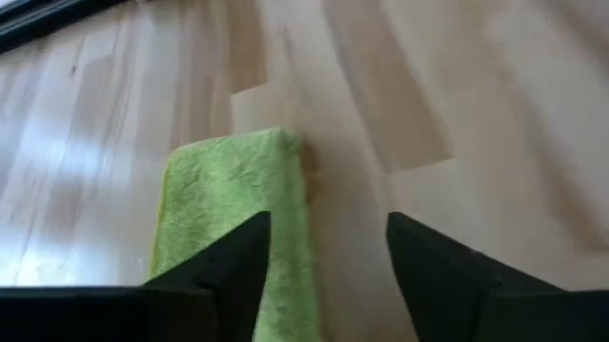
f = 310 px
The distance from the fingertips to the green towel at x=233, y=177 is 9 cm.
